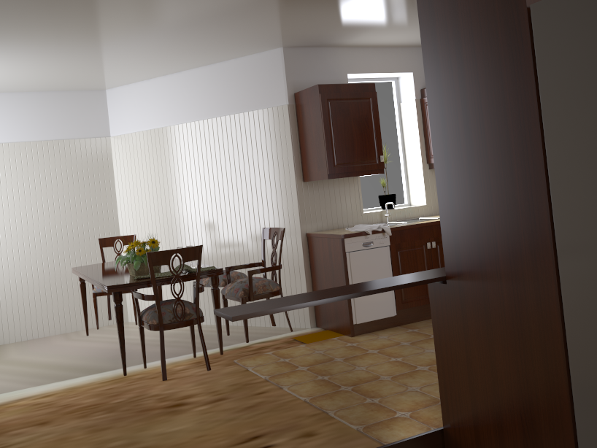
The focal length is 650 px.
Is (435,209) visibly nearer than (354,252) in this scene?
No

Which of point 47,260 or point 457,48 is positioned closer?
point 457,48

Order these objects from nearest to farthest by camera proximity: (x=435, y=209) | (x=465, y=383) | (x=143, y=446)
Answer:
(x=465, y=383) < (x=143, y=446) < (x=435, y=209)

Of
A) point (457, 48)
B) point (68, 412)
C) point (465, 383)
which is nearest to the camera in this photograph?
point (457, 48)

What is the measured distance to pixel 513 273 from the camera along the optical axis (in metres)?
2.36

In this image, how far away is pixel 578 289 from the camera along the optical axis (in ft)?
6.96

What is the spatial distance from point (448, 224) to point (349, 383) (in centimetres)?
171

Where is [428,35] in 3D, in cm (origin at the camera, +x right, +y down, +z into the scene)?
(53, -77, 260)

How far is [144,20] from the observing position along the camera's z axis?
4.24m

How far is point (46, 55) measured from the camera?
16.0 ft

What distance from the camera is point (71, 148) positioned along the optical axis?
6.51 meters

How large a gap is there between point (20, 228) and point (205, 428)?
12.2 feet

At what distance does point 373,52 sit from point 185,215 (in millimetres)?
2368

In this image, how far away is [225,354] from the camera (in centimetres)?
506

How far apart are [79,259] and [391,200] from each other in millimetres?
3194

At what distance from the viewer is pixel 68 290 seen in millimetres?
6520

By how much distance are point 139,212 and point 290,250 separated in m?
1.83

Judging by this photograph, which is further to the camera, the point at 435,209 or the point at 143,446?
the point at 435,209

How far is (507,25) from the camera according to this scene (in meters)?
2.22

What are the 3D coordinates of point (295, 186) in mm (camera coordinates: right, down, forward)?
(-29, -328, 5588)

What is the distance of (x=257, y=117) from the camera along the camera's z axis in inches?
225

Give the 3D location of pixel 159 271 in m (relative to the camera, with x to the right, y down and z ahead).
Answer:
(-0.93, 0.31, 4.33)

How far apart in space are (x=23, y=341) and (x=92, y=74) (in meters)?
2.68
